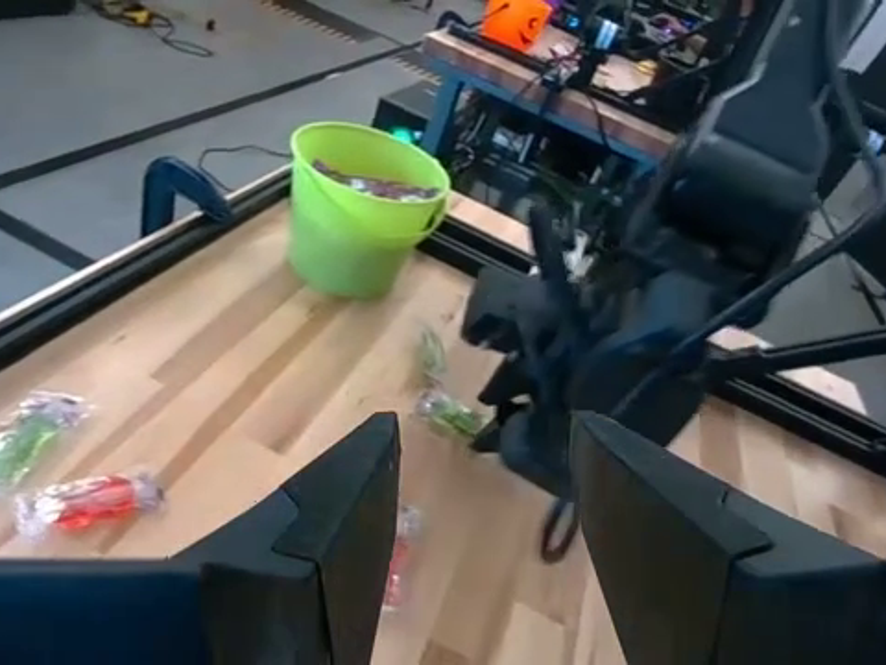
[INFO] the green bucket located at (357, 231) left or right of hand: Left.
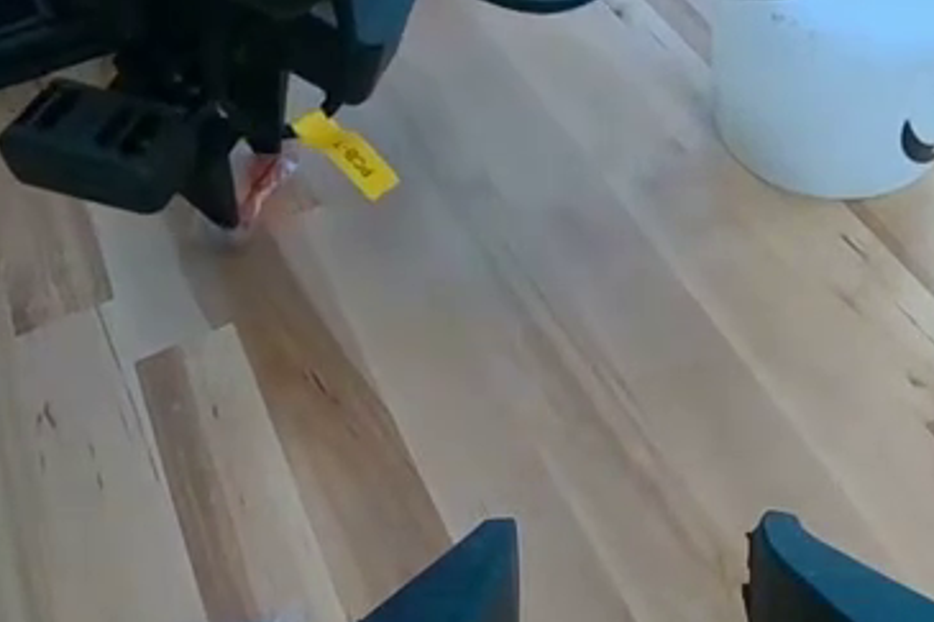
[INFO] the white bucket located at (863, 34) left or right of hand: Right.
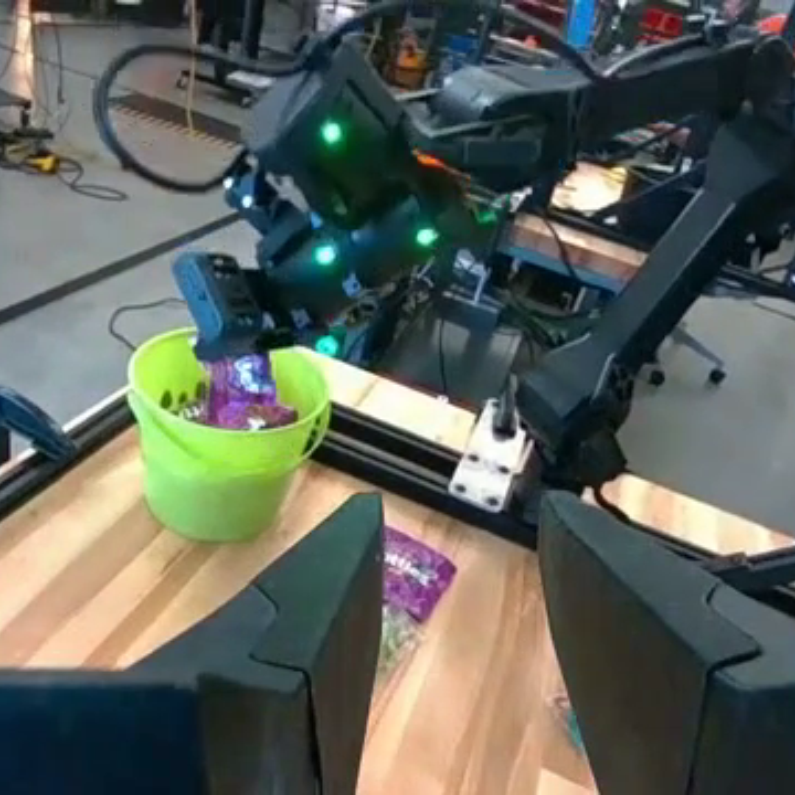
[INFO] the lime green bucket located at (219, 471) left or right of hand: Left.
